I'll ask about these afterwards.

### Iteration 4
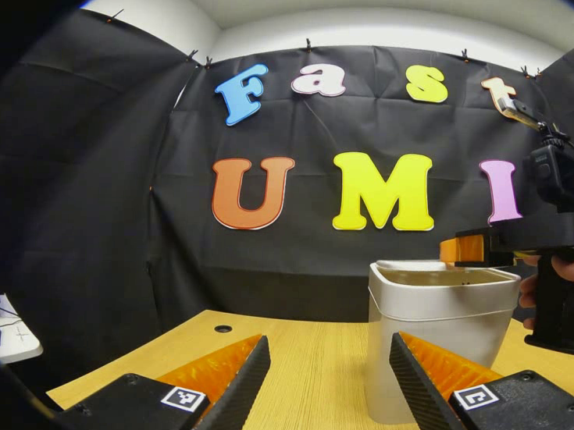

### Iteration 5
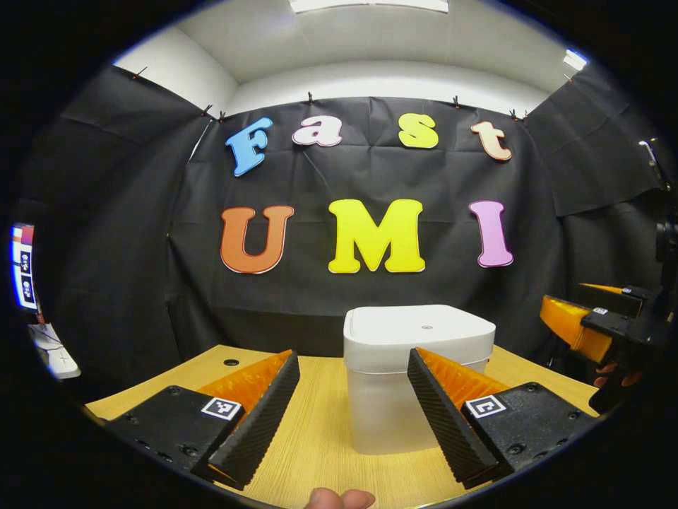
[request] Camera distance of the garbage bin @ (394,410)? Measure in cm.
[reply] From where the picture was taken, the garbage bin @ (394,410) is about 20.6 centimeters away.
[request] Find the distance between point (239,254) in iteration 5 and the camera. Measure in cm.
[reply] Relative to the camera, point (239,254) in iteration 5 sits at a depth of 77.8 centimeters.
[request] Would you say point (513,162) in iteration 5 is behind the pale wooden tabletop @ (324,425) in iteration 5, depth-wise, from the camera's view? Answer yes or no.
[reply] yes
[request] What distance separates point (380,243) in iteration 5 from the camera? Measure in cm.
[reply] Point (380,243) in iteration 5 appears at a camera distance of 76.7 centimeters.
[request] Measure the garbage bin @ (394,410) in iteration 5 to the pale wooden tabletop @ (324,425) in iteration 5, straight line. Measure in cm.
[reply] Going straight from the garbage bin @ (394,410) in iteration 5 to the pale wooden tabletop @ (324,425) in iteration 5 covers 23.4 centimeters.
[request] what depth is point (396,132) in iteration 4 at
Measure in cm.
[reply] From the lens, point (396,132) in iteration 4 is about 79.0 centimeters away.
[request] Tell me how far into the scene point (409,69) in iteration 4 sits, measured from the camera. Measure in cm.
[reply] The range from the camera to point (409,69) in iteration 4 is 79.0 centimeters.
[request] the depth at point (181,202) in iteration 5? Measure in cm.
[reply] The distance from the camera to point (181,202) in iteration 5 is 76.6 centimeters.
